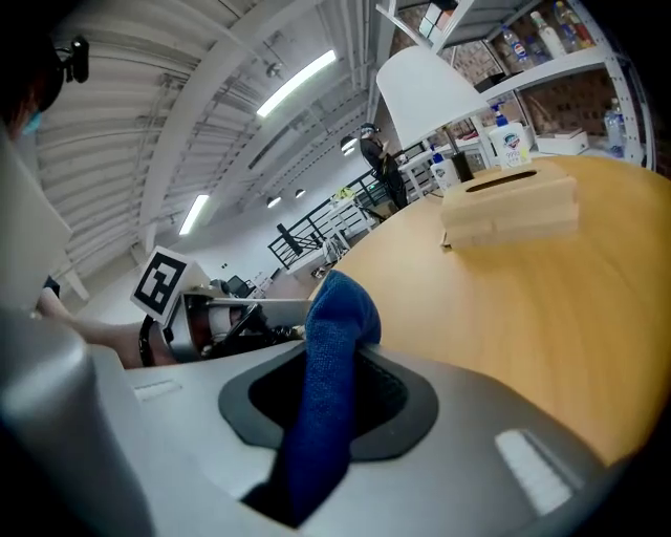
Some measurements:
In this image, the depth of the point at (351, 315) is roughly 9.4 centimetres.
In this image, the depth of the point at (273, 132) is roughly 233.0 centimetres.
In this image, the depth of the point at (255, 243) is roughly 451.6 centimetres.
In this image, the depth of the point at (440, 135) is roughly 174.1 centimetres.
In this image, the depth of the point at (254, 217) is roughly 476.7 centimetres.
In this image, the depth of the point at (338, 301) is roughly 9.3 centimetres.
